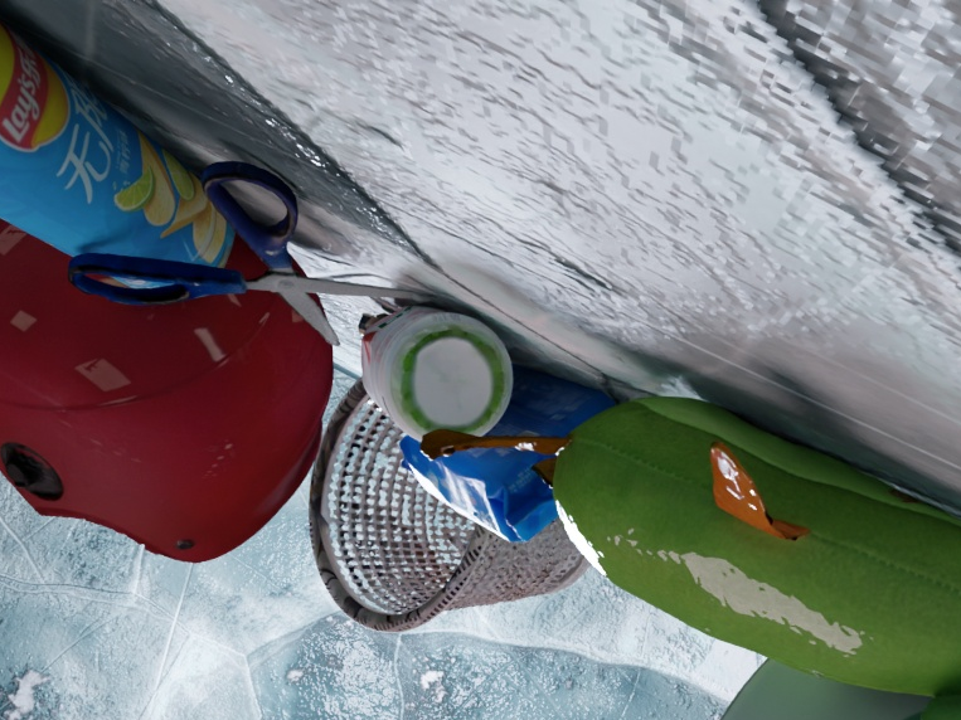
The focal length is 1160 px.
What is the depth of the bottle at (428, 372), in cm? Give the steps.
Edges: (361, 372), (513, 372)
Actual size: about 8.7 cm
Size in pixels = 513 - 361 = 152 px
Depth = focal length * actual size / size in pixels = 1160 * 8.7 / 152 = 66.4 cm
